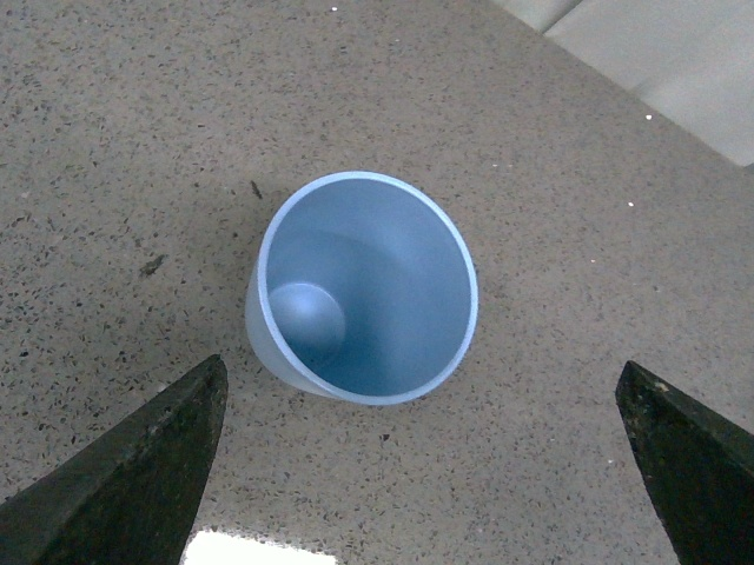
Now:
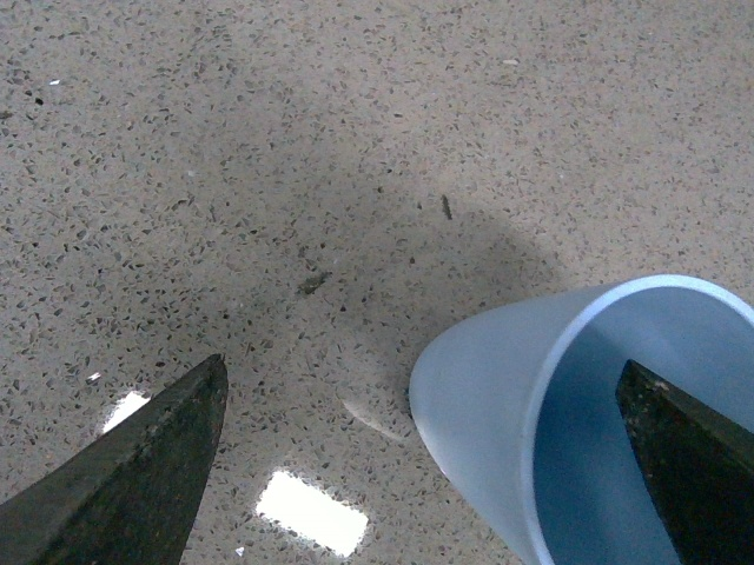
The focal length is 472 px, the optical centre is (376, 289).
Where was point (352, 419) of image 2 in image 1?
hidden
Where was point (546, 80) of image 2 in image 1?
[320, 84]
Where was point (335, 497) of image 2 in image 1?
hidden
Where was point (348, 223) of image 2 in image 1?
[174, 214]
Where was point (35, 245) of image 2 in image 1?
out of view
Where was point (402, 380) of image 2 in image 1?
[244, 329]
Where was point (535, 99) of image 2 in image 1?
[314, 99]
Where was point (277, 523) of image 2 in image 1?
hidden
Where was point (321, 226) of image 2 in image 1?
[151, 220]
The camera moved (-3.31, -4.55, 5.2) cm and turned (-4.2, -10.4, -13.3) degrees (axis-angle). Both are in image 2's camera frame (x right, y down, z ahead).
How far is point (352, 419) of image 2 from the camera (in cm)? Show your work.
Same point in image 1: hidden, so can't triangulate
Depth ≈ 18.4 cm
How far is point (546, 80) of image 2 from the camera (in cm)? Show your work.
Same point in image 1: (320, 84)
Lens distortion: small
With the camera's turn undone = (320, 84) rotated by (4.2, 10.4, 13.3) degrees = (460, 43)
Parallax in x = 460 - 546 = -86 px
Pixels from centre = 460 - 376 = 84 px
Depth = (focal length × move right - pixels from centre × move ahead) / parallax = (472 × (-3.31) - 84 × 5.2) / (-86) = (-1562.32 - 436.8) / (-86) = -1999.12 / (-86) = 23.2 cm
